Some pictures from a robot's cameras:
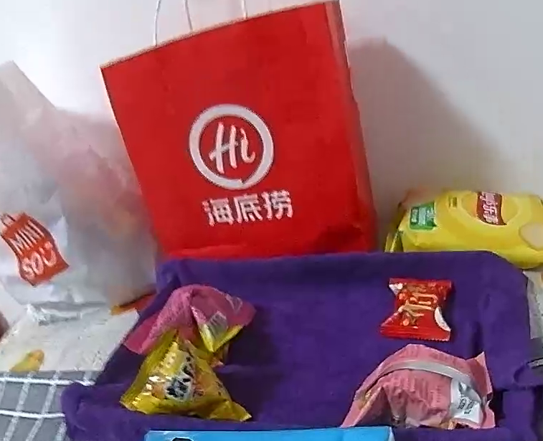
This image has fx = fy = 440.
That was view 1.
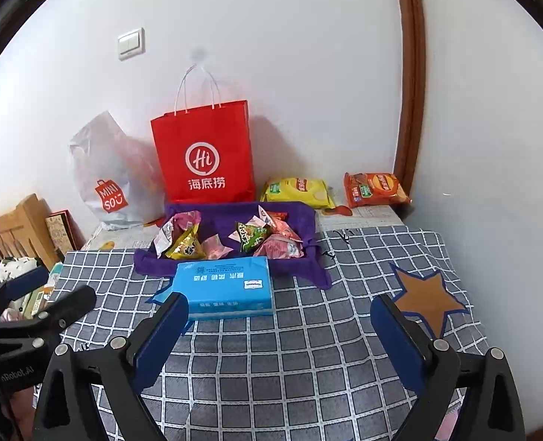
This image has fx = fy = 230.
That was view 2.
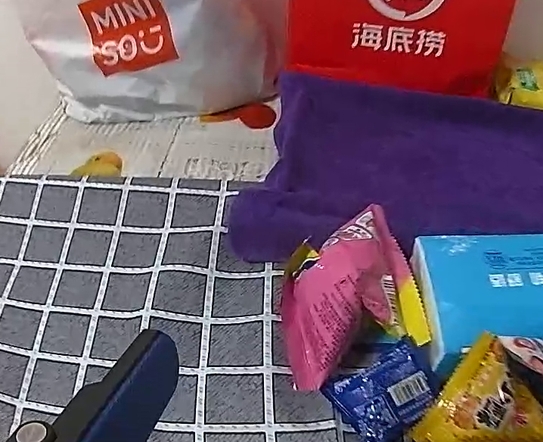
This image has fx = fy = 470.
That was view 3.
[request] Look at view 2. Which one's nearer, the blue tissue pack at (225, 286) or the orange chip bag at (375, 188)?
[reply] The blue tissue pack
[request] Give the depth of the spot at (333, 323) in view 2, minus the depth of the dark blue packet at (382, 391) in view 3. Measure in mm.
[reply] 71 millimeters
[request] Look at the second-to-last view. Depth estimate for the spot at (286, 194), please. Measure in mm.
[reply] ~583 millimeters
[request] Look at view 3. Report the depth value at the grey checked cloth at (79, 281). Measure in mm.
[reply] ~336 millimeters
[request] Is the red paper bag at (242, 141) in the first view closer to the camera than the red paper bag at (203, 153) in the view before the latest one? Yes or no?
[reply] Yes
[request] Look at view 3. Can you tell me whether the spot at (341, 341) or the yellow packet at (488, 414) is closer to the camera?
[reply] The yellow packet at (488, 414)
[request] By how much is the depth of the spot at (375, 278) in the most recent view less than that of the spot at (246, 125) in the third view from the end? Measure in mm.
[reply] 132 millimeters
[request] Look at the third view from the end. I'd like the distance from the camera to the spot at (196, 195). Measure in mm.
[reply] ~452 millimeters
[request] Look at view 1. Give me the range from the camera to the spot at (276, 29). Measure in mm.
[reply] ~349 millimeters
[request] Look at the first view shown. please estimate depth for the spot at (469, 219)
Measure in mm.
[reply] ~412 millimeters
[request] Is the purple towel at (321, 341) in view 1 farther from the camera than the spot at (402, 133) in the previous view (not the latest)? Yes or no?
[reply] No
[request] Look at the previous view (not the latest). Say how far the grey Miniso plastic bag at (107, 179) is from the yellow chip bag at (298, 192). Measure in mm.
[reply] ~497 millimeters
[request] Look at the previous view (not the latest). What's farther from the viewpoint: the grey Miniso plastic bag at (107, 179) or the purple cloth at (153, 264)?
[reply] The grey Miniso plastic bag
